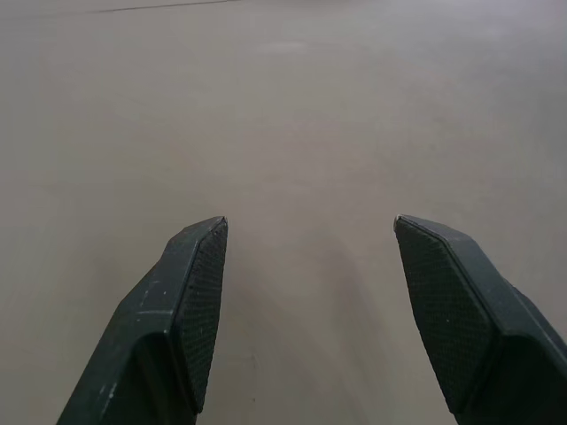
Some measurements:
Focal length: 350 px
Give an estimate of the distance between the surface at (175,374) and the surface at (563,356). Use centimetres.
6.3cm

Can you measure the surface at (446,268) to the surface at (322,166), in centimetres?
9.3cm

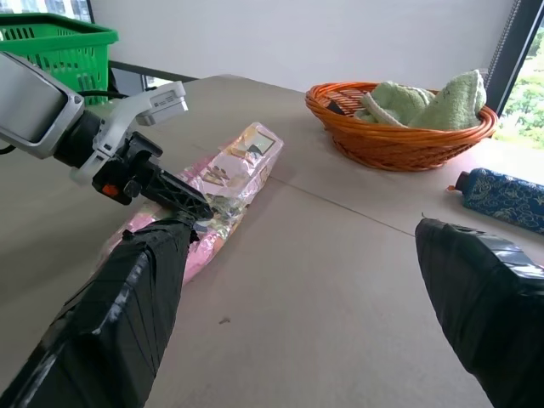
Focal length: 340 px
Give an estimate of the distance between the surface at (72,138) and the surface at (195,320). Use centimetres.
15.7cm

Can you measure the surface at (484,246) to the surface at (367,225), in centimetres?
27.7cm

